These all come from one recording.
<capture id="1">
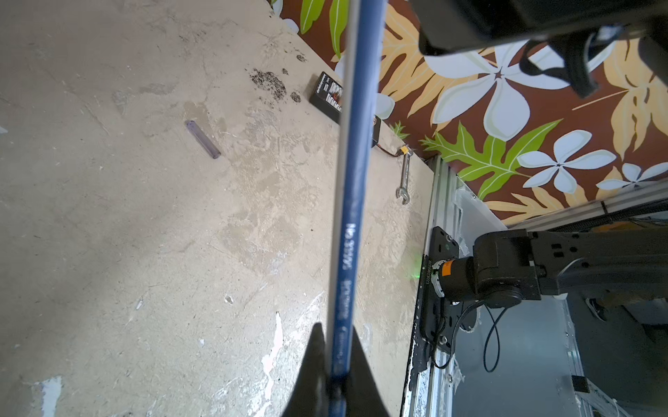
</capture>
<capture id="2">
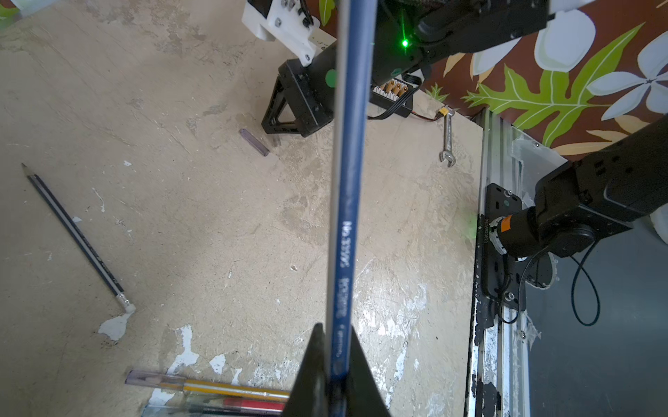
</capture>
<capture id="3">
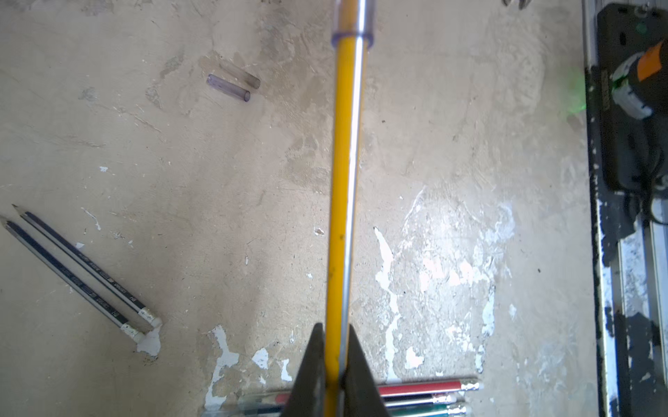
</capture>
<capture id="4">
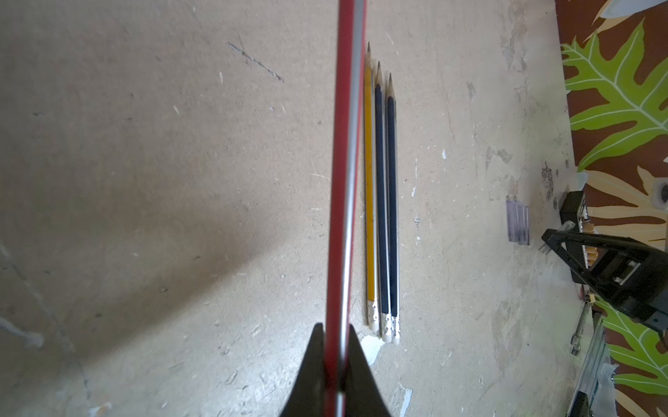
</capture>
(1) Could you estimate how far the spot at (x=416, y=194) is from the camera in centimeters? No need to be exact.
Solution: Looks like 20 centimeters.
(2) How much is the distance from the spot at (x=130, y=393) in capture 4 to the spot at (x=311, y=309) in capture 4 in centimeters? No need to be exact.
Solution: ~9 centimeters
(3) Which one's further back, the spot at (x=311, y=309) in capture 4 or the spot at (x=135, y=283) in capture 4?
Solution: The spot at (x=311, y=309) in capture 4 is the farther one.
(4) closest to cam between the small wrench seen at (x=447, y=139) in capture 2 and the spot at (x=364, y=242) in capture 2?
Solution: The nearer one is the spot at (x=364, y=242) in capture 2.
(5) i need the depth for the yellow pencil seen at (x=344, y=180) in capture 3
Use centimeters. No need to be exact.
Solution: The yellow pencil seen at (x=344, y=180) in capture 3 sits about 6 centimeters away.
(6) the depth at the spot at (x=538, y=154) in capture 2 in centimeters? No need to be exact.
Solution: 51 centimeters or so.
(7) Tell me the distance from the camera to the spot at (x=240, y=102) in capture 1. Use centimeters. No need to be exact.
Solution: The camera is 32 centimeters from the spot at (x=240, y=102) in capture 1.
